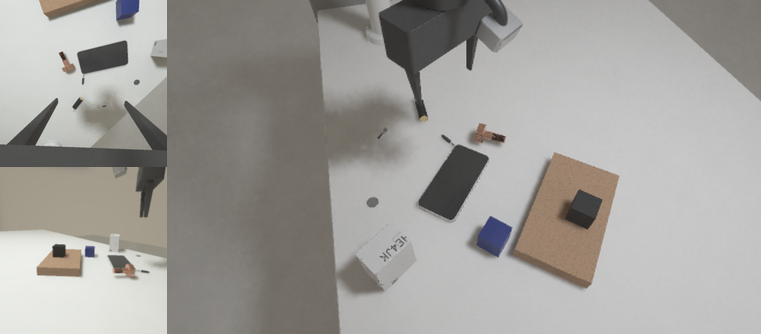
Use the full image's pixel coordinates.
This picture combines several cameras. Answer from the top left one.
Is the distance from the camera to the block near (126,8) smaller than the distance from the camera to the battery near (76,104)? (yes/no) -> Yes
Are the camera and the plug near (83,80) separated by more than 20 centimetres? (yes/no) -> Yes
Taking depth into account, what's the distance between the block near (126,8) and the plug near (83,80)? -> 21.7 centimetres
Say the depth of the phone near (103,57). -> 26.5 centimetres
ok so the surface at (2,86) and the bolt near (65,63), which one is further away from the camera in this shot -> The surface at (2,86)
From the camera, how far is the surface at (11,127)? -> 41.1 centimetres
